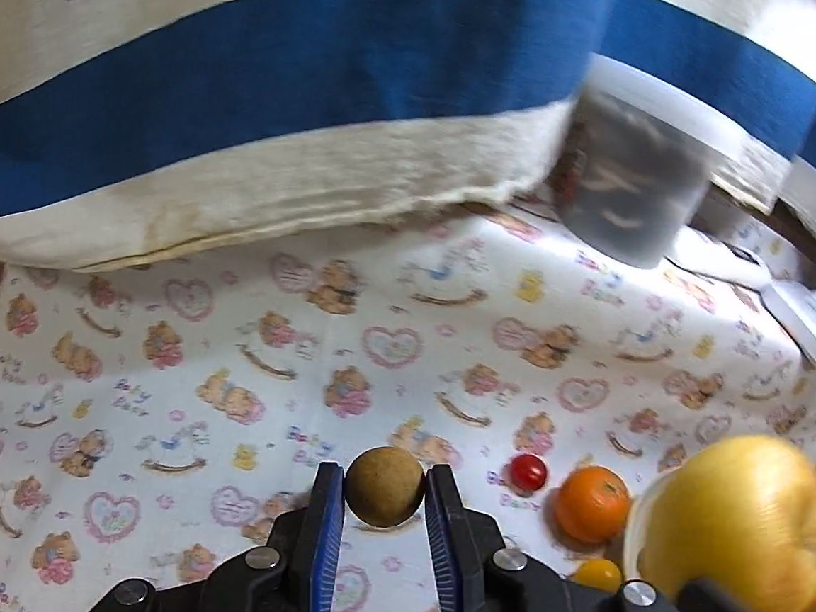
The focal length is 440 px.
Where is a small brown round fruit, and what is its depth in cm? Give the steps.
Location: (383, 477)
Endpoints: (384, 447), (384, 528)
Apparent span = 528 − 447 = 81 px
True span ≈ 2.3 cm
Distance = focal length × true span / apparent span = 440 × 2.3 / 81 = 12.5 cm
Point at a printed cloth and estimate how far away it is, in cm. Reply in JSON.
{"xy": [84, 433], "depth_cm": 23.8}
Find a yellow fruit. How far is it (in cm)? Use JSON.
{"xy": [737, 480], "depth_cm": 10.1}
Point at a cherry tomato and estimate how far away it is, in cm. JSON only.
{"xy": [525, 471], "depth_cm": 26.2}
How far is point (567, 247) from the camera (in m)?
0.213
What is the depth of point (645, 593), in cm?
6.0
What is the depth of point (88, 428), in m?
0.240
